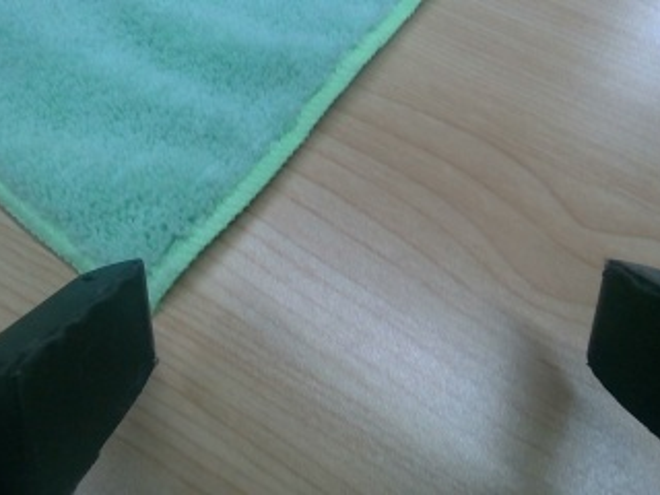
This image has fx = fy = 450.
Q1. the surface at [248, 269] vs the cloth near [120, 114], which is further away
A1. cloth near [120, 114]

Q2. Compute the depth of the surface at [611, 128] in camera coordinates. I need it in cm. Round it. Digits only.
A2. 14

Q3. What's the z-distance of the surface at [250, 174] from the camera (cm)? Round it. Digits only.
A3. 13

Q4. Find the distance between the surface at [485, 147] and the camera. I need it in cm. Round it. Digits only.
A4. 14

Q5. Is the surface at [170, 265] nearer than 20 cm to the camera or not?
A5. Yes.

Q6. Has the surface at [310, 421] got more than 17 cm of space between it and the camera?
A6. No.

